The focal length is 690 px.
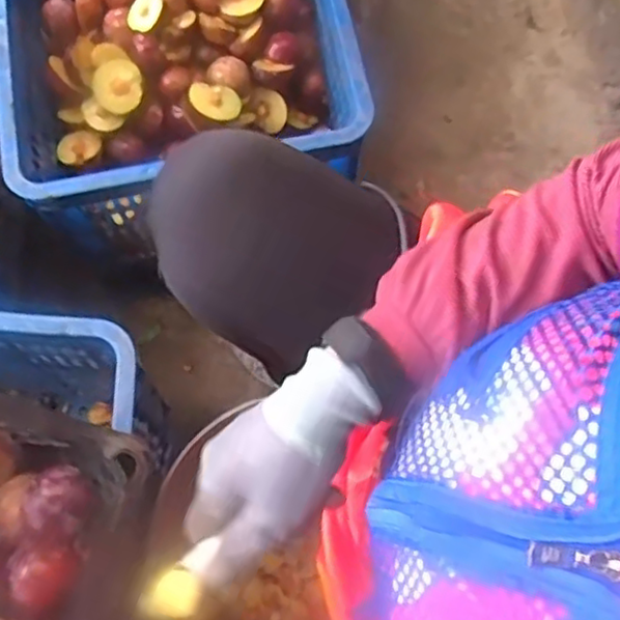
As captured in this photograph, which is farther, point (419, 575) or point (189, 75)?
point (189, 75)

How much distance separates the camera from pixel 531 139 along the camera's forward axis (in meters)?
1.015

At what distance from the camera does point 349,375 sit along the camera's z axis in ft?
1.283

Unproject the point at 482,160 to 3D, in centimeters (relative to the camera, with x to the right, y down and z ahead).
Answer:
(26.0, -22.6, 102.6)

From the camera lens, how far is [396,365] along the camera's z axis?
1.305 ft

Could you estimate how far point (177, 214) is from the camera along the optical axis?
476 millimetres

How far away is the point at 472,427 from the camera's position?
12.74 inches

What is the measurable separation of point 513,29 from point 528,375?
91.8 centimetres

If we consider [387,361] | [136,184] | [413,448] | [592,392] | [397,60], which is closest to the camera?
[592,392]

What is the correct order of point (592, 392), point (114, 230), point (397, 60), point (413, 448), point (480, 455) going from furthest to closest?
point (397, 60) → point (114, 230) → point (413, 448) → point (480, 455) → point (592, 392)

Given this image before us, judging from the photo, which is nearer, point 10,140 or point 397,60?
point 10,140

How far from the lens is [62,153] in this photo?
32.64 inches

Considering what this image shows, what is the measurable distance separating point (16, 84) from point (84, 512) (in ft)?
1.471

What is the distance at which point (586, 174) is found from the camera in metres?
0.387

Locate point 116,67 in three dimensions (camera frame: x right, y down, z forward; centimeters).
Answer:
(-22.2, -27.9, 77.3)

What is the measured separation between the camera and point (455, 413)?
13.41 inches

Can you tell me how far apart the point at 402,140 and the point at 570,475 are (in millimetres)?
835

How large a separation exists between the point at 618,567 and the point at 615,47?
948 mm

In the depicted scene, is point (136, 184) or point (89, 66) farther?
point (89, 66)

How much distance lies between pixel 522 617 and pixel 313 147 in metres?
0.488

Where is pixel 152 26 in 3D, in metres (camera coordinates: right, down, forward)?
(-0.182, -0.328, 0.774)

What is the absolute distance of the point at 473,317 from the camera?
1.303ft

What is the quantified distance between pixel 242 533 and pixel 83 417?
0.261 meters
